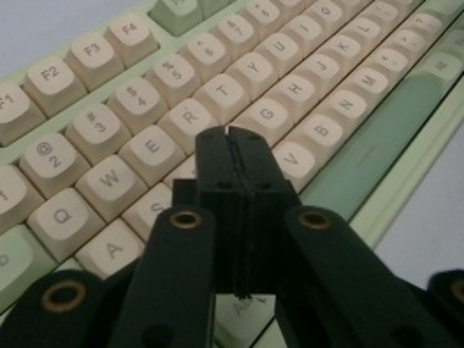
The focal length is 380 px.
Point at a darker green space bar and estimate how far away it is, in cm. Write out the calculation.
Location: (345, 181)
Endpoints: (357, 130), (392, 161)
Span in the image = sqrt((392 - 357)**2 + (161 - 130)**2) = 47 px
Real span ~ 1.7 cm
Distance = focal length * real span / span in the image = 380 * 1.7 / 47 = 13.7 cm
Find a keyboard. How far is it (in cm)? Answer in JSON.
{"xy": [324, 43], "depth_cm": 17.7}
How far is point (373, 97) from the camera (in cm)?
15.7
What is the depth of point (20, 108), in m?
0.131
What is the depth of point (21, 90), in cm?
13.4
